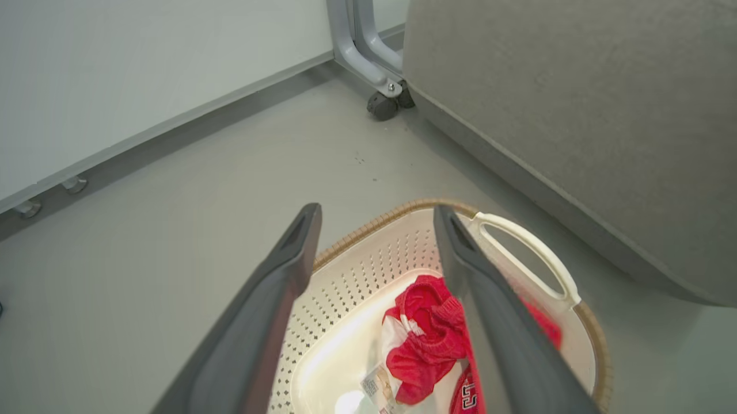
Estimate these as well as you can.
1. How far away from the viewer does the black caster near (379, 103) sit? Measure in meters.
Its depth is about 0.559m.
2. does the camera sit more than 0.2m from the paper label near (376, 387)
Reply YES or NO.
YES
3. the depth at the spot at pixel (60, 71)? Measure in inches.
Maybe 14.3in.
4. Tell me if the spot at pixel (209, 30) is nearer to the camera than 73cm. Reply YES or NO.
YES
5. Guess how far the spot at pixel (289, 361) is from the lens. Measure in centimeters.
31.2cm or so.
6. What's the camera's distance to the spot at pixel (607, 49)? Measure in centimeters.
That's 23.8cm.
